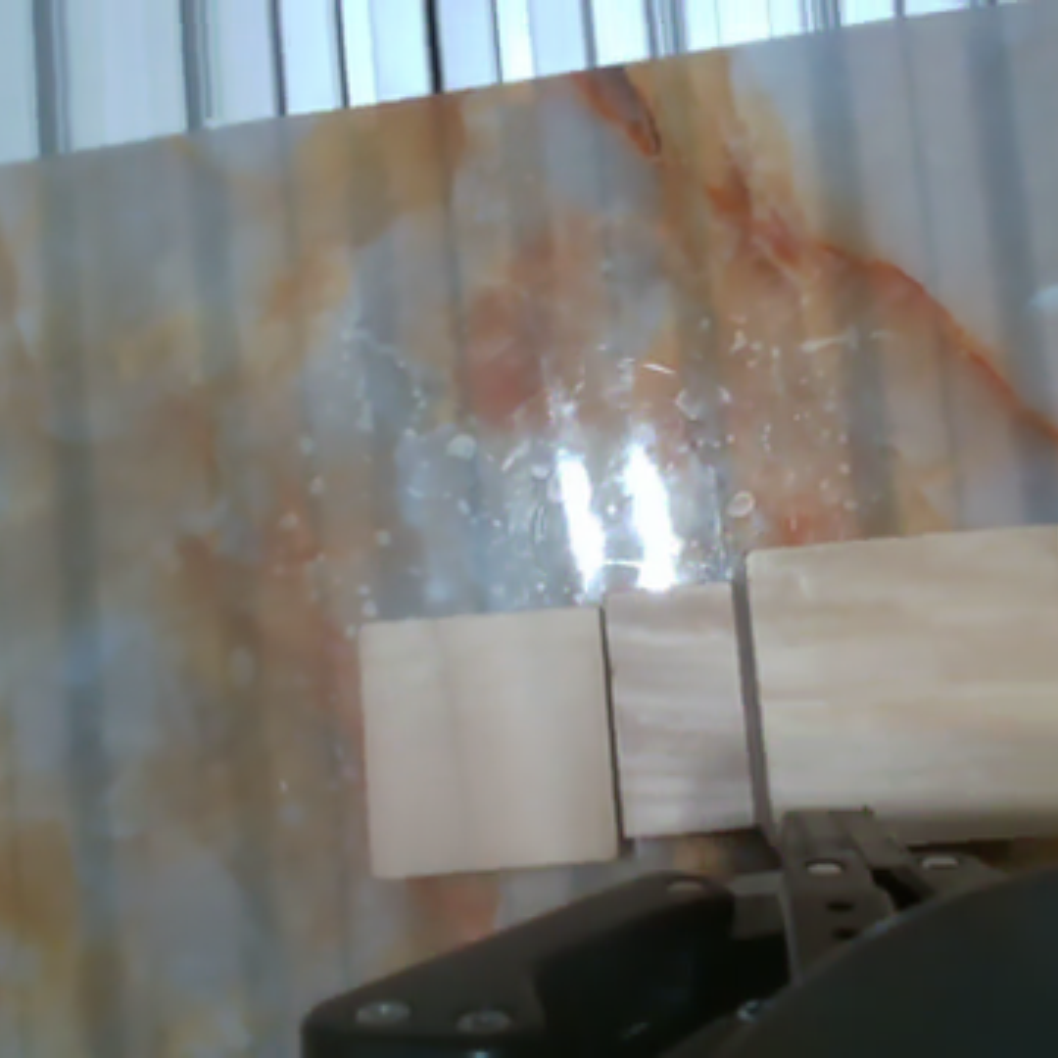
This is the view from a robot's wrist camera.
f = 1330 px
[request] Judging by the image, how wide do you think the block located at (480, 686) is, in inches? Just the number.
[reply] 2.2
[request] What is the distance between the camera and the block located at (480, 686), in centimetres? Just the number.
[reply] 31.4
